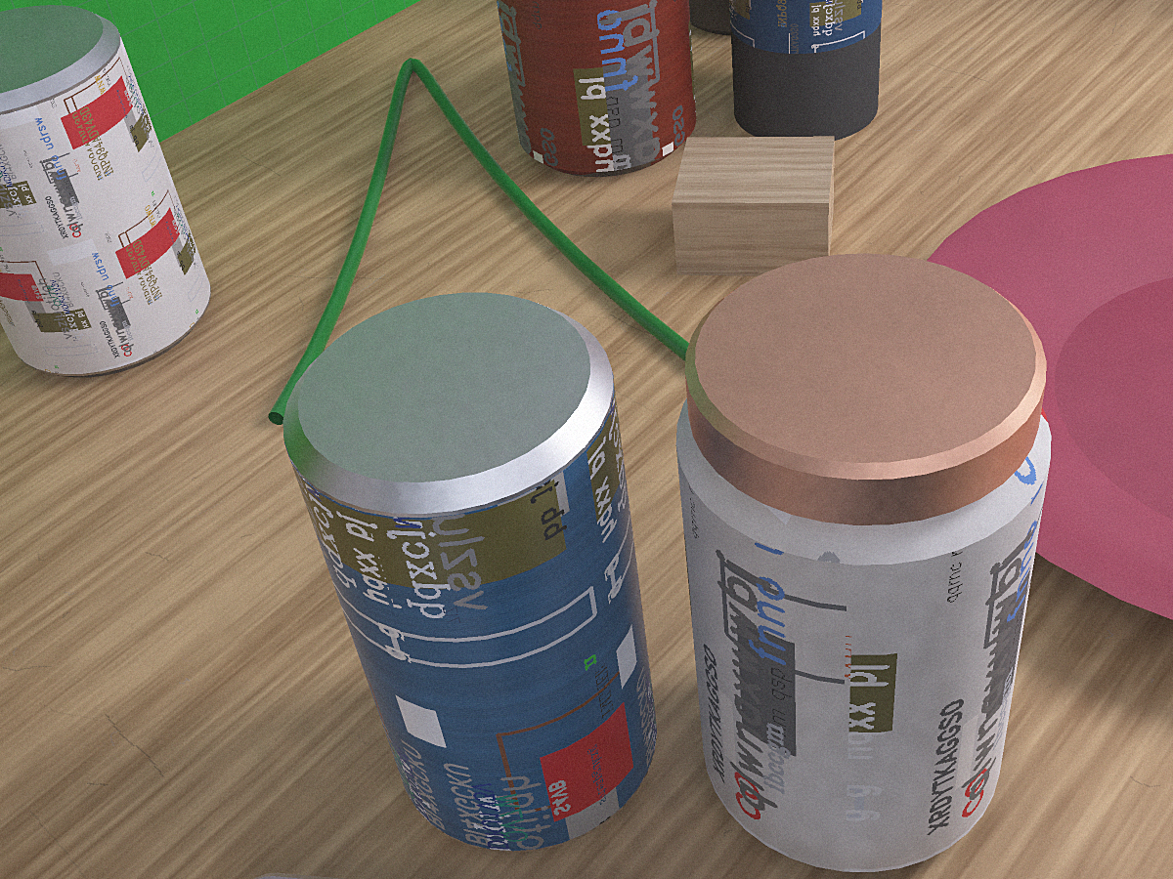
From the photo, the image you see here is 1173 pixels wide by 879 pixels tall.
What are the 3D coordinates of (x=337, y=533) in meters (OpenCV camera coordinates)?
(-0.048, 0.018, 0.259)

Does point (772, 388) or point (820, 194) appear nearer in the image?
point (772, 388)

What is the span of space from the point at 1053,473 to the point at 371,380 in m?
0.212

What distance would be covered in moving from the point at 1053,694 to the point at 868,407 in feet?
0.467

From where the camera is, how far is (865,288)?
0.865 ft

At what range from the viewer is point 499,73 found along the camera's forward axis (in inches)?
24.70

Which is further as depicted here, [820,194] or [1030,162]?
[1030,162]

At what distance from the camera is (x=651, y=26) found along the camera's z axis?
50.8 centimetres

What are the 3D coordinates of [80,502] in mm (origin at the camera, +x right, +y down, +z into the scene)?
(-163, 20, 437)

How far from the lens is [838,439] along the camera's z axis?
0.233 m

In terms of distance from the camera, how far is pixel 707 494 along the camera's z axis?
0.830 feet

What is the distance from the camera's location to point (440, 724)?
29.0 cm

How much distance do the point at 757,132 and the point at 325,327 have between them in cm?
19.9

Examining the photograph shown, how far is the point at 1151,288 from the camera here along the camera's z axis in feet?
1.481

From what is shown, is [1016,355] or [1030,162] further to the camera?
[1030,162]

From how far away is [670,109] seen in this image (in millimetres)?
535

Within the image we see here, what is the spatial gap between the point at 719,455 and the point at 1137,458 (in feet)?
0.663

